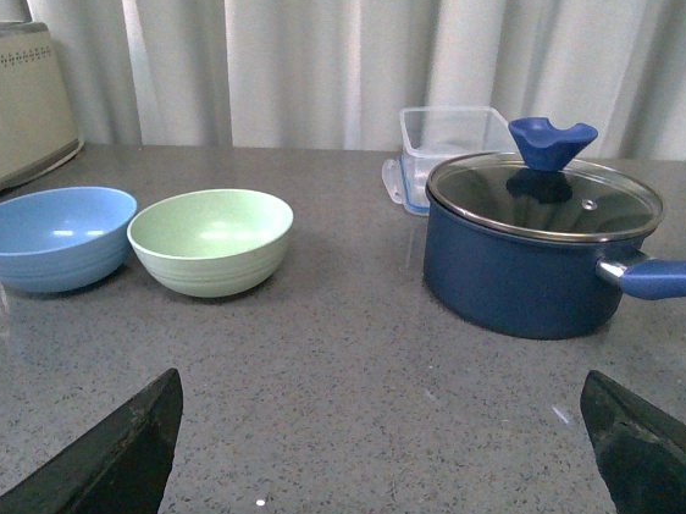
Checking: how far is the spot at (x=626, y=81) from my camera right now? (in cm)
70.8 centimeters
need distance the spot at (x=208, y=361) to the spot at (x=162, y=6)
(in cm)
56.9 centimeters
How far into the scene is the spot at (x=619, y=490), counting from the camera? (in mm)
88 millimeters
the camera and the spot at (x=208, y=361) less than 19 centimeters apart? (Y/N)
N
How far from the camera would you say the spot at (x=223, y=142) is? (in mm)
806 millimeters
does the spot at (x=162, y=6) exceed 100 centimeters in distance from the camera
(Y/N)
N
